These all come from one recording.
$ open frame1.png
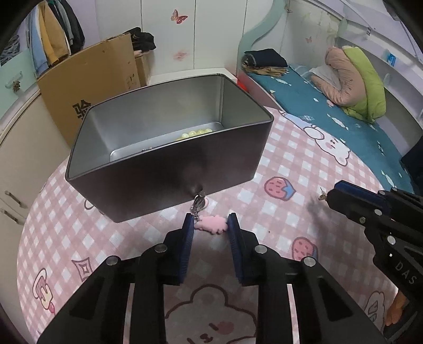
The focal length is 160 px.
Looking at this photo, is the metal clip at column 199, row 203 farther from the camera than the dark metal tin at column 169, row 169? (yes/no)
yes
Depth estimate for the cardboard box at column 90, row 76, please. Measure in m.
0.430
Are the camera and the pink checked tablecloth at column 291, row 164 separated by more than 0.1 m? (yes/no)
yes
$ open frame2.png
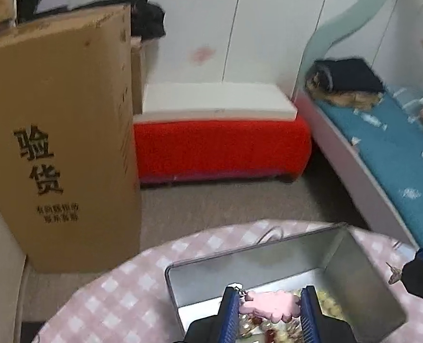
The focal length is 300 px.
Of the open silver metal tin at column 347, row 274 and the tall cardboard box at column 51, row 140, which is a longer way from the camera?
tall cardboard box
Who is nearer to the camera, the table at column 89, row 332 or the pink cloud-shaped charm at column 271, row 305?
pink cloud-shaped charm
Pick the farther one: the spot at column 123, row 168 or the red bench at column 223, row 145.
red bench at column 223, row 145
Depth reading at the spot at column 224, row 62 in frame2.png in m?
1.382
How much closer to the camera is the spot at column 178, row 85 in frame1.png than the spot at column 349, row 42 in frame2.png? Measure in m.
1.189
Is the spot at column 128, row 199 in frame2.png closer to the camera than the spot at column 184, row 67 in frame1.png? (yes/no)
yes
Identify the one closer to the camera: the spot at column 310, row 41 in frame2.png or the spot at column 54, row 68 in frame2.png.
spot at column 54, row 68 in frame2.png
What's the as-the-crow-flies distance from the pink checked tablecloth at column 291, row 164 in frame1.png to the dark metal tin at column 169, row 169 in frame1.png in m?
0.134
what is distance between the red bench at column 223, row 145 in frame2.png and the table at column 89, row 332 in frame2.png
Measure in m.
1.071
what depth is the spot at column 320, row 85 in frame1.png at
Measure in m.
0.977
